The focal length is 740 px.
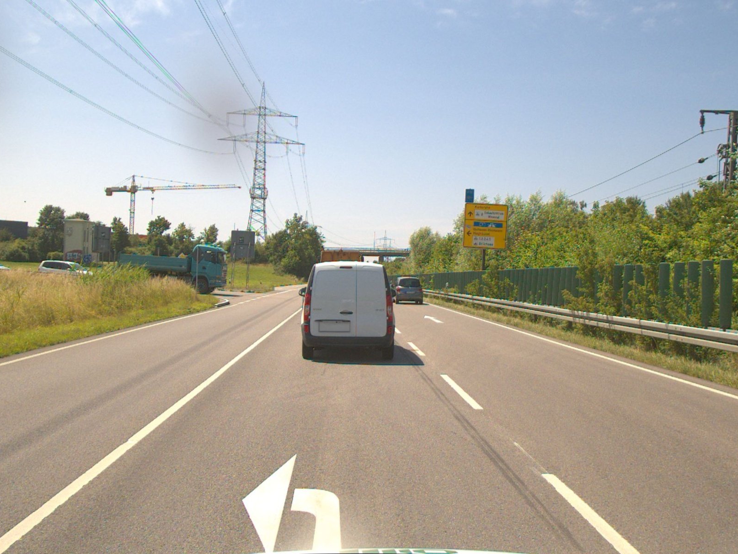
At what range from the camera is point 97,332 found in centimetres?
1889

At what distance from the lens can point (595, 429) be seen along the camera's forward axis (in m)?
7.76

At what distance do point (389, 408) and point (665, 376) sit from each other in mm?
5780

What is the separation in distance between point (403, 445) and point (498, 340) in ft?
41.6

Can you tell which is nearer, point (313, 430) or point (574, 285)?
point (313, 430)

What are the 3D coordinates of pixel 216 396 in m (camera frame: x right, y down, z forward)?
(-1.96, 1.46, 9.56)

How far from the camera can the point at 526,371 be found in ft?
41.0

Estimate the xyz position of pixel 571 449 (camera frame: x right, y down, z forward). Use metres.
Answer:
(1.83, 1.48, 6.76)

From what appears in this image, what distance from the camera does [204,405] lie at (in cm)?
880

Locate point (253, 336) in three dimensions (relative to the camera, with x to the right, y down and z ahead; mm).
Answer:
(-2912, 1439, 18838)

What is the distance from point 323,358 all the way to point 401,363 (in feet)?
4.87

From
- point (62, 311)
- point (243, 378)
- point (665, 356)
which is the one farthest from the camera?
point (62, 311)

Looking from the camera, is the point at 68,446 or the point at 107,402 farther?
the point at 107,402

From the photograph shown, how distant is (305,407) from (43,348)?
8.86m

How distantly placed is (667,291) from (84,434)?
12.6 meters

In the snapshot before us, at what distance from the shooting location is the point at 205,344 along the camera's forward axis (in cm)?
1694

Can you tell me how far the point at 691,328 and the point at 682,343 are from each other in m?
0.85

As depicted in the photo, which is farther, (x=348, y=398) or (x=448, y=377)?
(x=448, y=377)

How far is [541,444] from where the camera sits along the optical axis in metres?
7.09

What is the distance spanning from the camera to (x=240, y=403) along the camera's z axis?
8.94 meters

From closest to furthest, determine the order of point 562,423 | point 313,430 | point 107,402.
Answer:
1. point 313,430
2. point 562,423
3. point 107,402

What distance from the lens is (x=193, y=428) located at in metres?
7.62

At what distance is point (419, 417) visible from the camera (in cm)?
832
